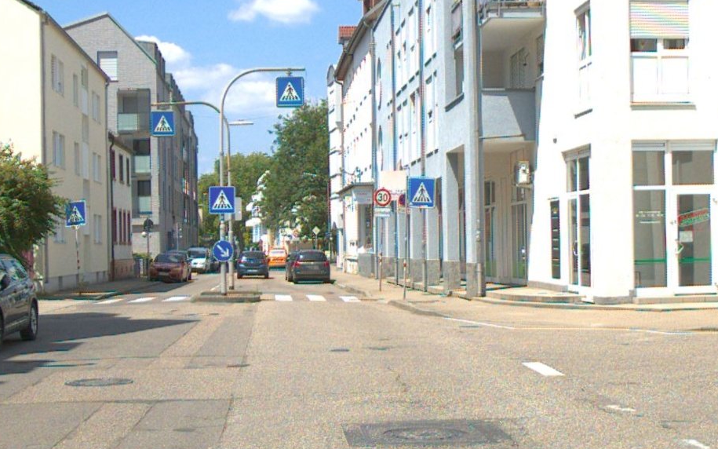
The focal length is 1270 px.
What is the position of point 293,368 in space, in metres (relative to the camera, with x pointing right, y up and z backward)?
(-0.80, -1.67, -15.37)

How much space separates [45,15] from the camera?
4508 cm

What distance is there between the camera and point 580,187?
29.2 m

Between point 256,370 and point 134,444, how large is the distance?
5.29 m

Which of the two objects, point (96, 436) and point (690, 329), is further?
point (690, 329)

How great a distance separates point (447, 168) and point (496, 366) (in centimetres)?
2211

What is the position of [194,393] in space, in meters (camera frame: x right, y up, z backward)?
(-1.71, -1.67, -13.10)

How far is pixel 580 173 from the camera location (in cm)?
2924

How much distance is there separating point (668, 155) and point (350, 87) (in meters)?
45.2

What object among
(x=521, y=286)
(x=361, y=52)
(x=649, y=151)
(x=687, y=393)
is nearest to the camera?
(x=687, y=393)

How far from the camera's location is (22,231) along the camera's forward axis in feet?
135

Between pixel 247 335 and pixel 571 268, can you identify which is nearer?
pixel 247 335

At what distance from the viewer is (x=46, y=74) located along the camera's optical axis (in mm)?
46314

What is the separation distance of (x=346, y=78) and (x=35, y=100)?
30.5 meters

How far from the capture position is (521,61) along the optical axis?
34.9m

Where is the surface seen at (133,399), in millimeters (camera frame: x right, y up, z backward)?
(-2284, -1687, -12765)

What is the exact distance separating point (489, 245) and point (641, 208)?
11.7 meters

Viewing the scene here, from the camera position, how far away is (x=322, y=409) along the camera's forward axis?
11.6 metres

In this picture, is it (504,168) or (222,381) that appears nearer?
(222,381)

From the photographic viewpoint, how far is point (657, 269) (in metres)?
28.7

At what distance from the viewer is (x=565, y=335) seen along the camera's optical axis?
789 inches

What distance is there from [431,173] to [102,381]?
26.6 metres

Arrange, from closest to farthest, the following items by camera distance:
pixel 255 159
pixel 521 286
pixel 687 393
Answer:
pixel 687 393 → pixel 521 286 → pixel 255 159
